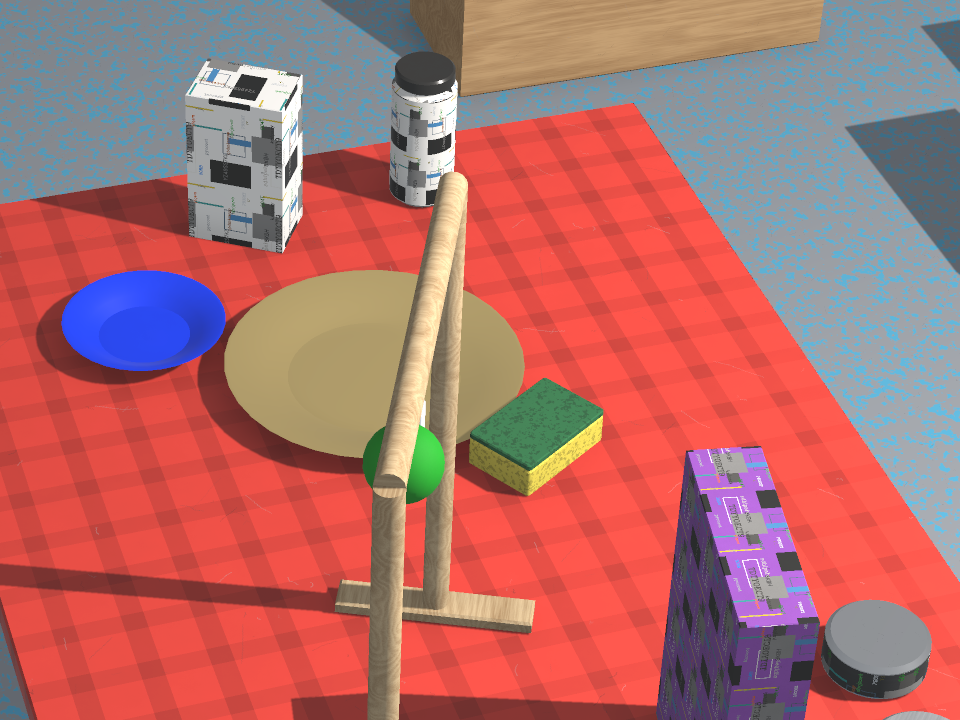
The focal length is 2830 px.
Q1. Report the depth value at the box at pixel (735, 598). A rough figure will do. Answer in a sentence.
A1. From the viewpoint of this photo, the box at pixel (735, 598) is 193cm away.

Q2. Can you tell if the can at pixel (876, 649) is closer to the camera than pixel (309, 295)?
A2. Yes

Q3. camera to the sponge at pixel (535, 436) distance pls
A rough figure will do. Answer in a sentence.
A3. From the lens, the sponge at pixel (535, 436) is about 242cm away.

Q4. Estimate the distance between the camera and pixel (316, 282). A rough figure will do. Tell me briefly.
A4. Along the camera's viewing axis, pixel (316, 282) is 260cm out.

Q5. does pixel (103, 631) exceed 92cm in distance from the camera
A5. Yes

Q6. What's the 3D distance pixel (314, 147) to the box at pixel (735, 598)? A rough figure will do. Answer in a sentence.
A6. Measured in 3D, the distance from pixel (314, 147) to the box at pixel (735, 598) is 229cm.

Q7. What depth does the camera see pixel (533, 449) at? A rough figure will do. Tell me briefly.
A7. From the lens, pixel (533, 449) is about 241cm away.

Q8. Which object, pixel (314, 147) or pixel (359, 610), has more distance to the camera? Answer in a sentence.
A8. Looking at pixel (314, 147) and pixel (359, 610), the one further back is pixel (314, 147).

